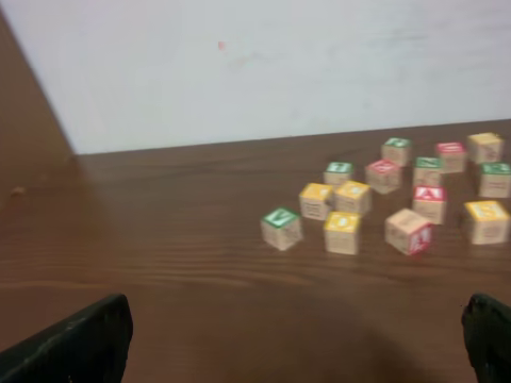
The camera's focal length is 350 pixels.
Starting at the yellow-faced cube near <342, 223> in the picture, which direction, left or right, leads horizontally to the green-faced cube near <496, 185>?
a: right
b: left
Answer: a
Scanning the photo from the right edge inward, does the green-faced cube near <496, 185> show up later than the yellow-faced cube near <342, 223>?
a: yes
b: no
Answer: b
